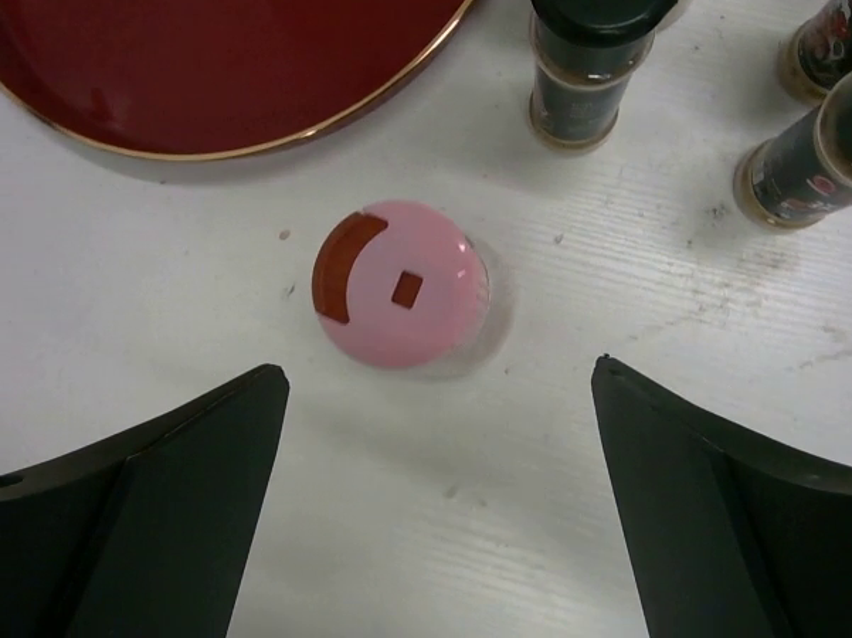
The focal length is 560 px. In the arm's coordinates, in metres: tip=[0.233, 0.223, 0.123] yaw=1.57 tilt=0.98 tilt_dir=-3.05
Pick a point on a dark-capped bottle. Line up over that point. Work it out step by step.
Dark-capped bottle: at (839, 156)
Going straight down, the gripper lands at: (477, 369)
Offset right in the image ≈ 0.120 m
Offset up in the image ≈ 0.064 m
Image right, in the arm's axes = (cos(yaw), sin(yaw)) = (cos(1.57), sin(1.57)) = (0.001, 1.000)
Image up, in the arm's axes = (-sin(yaw), cos(yaw)) = (-1.000, 0.001)
Move = offset right × image right + offset up × image up = 0.120 × (0.001, 1.000) + 0.064 × (-1.000, 0.001) = (-0.064, 0.120) m
Target = tip + move = (0.233, 0.223) + (-0.064, 0.120) = (0.169, 0.343) m
Distance to move = √((-0.064)² + 0.120²) = 0.136 m
Lined up already (within 0.02 m)? 0.136 ≥ 0.02, so no
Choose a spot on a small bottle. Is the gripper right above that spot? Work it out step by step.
Small bottle: at (600, 7)
Going straight down, the gripper lands at: (477, 369)
Offset right in the image ≈ 0.046 m
Offset up in the image ≈ 0.099 m
Image right, in the arm's axes = (cos(yaw), sin(yaw)) = (cos(1.57), sin(1.57)) = (0.001, 1.000)
Image up, in the arm's axes = (-sin(yaw), cos(yaw)) = (-1.000, 0.001)
Move = offset right × image right + offset up × image up = 0.046 × (0.001, 1.000) + 0.099 × (-1.000, 0.001) = (-0.099, 0.046) m
Target = tip + move = (0.233, 0.223) + (-0.099, 0.046) = (0.134, 0.269) m
Distance to move = √((-0.099)² + 0.046²) = 0.109 m
Lined up (within 0.02 m)? 0.109 ≥ 0.02, so no
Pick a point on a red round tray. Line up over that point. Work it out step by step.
Red round tray: at (152, 57)
Going straight down, the gripper lands at: (477, 369)
Offset right in the image ≈ -0.160 m
Offset up in the image ≈ 0.157 m
Image right, in the arm's axes = (cos(yaw), sin(yaw)) = (cos(1.57), sin(1.57)) = (0.001, 1.000)
Image up, in the arm's axes = (-sin(yaw), cos(yaw)) = (-1.000, 0.001)
Move = offset right × image right + offset up × image up = -0.160 × (0.001, 1.000) + 0.157 × (-1.000, 0.001) = (-0.157, -0.160) m
Target = tip + move = (0.233, 0.223) + (-0.157, -0.160) = (0.076, 0.063) m
Distance to move = √((-0.157)² + (-0.160)²) = 0.224 m
Lined up already (within 0.02 m)? 0.224 ≥ 0.02, so no
